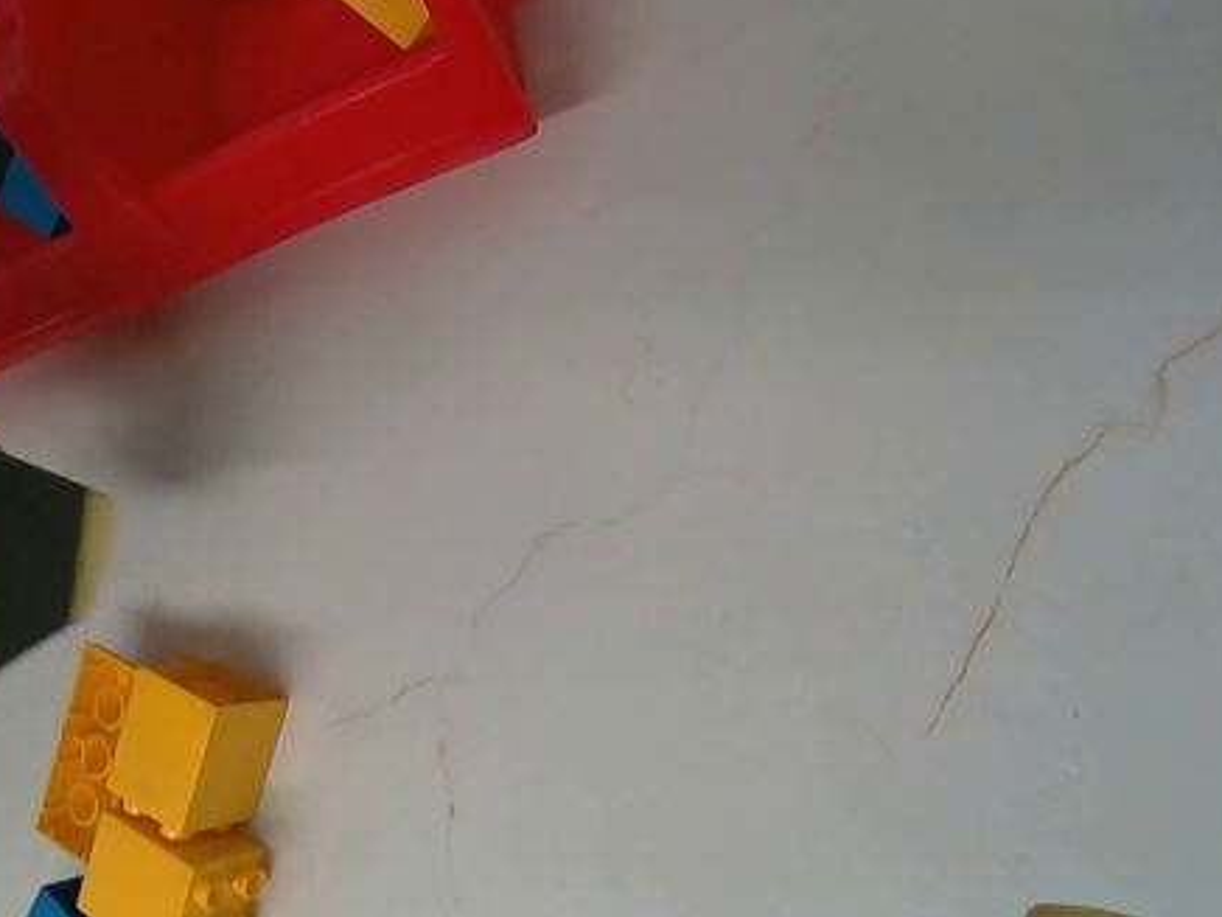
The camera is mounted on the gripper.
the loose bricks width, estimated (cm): 4
